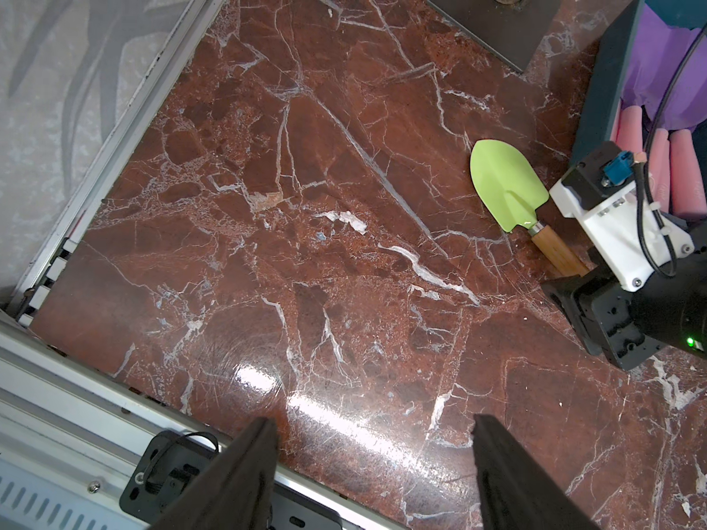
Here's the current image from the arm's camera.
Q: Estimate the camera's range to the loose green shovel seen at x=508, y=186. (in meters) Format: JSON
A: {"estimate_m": 0.322}
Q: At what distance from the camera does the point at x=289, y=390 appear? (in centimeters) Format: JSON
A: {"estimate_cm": 30.5}
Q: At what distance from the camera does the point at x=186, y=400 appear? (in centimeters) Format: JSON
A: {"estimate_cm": 30.0}
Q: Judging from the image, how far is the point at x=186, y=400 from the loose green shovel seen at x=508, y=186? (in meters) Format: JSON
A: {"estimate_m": 0.395}
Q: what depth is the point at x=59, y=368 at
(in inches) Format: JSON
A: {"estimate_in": 11.7}
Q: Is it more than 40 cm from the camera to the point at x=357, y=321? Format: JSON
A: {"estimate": false}
